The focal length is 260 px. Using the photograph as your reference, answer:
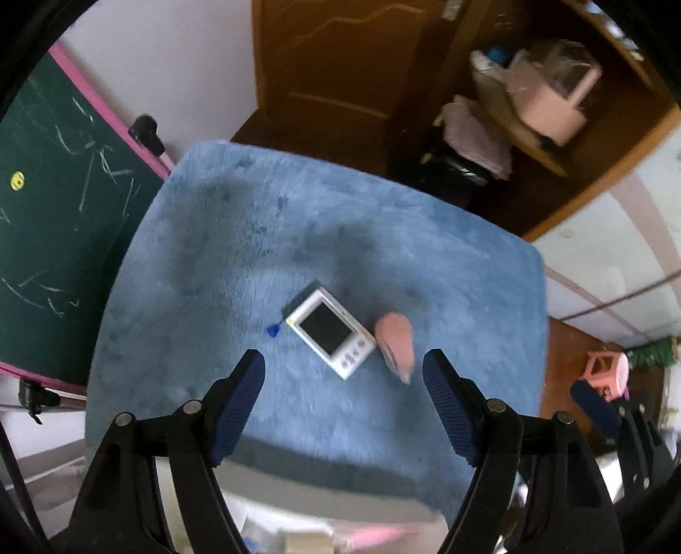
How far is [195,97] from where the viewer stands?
26.56 inches

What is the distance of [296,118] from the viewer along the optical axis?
1.19 meters

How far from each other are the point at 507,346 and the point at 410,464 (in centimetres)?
20.8

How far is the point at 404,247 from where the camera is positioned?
334 mm

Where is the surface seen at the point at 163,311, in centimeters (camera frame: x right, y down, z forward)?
(-22.0, 3.3, 26.8)

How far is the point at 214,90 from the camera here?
0.75 meters

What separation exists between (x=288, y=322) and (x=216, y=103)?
1082 mm

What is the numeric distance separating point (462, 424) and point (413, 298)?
24.8cm

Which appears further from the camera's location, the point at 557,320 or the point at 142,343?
the point at 557,320

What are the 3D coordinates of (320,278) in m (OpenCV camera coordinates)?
(-0.024, -0.007, 0.307)

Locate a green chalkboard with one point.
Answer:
[46, 204]

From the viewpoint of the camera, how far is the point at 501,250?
0.36m

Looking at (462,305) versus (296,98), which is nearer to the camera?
(462,305)

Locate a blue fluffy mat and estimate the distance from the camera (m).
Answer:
(238, 238), 0.308 m

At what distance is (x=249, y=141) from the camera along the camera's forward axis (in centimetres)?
118.2

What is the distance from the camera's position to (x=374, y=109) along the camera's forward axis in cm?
103.4

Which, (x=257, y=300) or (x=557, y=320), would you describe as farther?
(x=557, y=320)

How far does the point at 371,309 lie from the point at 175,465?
27.1 cm

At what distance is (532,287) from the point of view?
0.35 m
